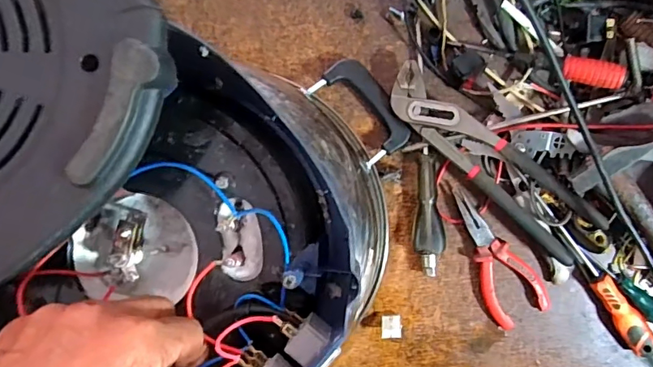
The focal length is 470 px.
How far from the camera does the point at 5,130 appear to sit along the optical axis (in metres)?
0.286

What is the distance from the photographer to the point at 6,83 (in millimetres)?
285

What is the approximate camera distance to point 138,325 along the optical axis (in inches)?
9.81

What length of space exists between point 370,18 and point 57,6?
281mm

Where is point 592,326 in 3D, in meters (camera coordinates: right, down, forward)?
(0.272, 0.147, 0.437)

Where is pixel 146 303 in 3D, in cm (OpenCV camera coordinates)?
(-10.0, 7.0, 29.1)

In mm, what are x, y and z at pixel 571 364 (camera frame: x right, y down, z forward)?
(252, 186, 442)

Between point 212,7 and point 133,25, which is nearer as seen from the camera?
point 133,25

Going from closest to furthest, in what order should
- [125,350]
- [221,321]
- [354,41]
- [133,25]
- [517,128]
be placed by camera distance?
[125,350] < [133,25] < [221,321] < [517,128] < [354,41]

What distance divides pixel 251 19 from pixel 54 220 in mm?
294

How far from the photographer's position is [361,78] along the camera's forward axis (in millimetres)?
463

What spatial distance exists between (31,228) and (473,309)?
36.5cm

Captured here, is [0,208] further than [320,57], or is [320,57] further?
[320,57]

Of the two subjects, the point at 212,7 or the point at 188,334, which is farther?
the point at 212,7

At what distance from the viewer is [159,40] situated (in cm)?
27.6

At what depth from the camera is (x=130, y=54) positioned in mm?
266

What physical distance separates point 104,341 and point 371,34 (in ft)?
1.174

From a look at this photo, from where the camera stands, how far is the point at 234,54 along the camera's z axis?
0.500m

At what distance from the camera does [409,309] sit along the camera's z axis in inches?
18.44

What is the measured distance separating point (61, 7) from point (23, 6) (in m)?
0.020

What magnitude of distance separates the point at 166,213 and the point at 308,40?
23.3 cm

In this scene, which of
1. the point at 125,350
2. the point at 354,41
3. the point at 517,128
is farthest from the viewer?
the point at 354,41

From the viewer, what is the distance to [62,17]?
277 mm
